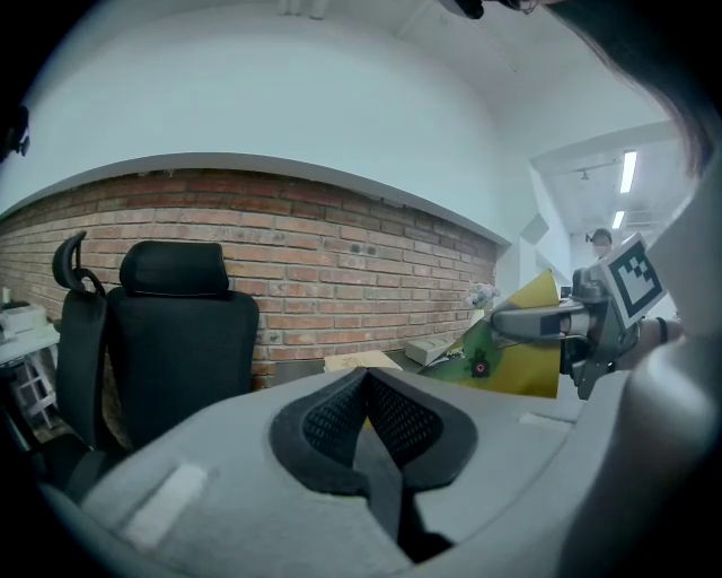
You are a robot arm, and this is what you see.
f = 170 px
Prompt: For this image, determine the depth of the red brick wall at pixel <340, 250>.
Response: 64.1 centimetres

Prompt: From the camera, how far is the spot at <367, 137>?
Response: 51.3 centimetres

Prompt: Range to the spot at <230, 251>?
Response: 48.6 centimetres

Prompt: Who's farther from the camera here, the spot at <447, 213> or the spot at <284, 333>?
Response: The spot at <447, 213>

Prompt: Depth of the spot at <432, 169> from the viewer?
Response: 64.0 centimetres

Prompt: How far away from the viewer does the spot at <276, 229> sit?
Response: 54.6 centimetres

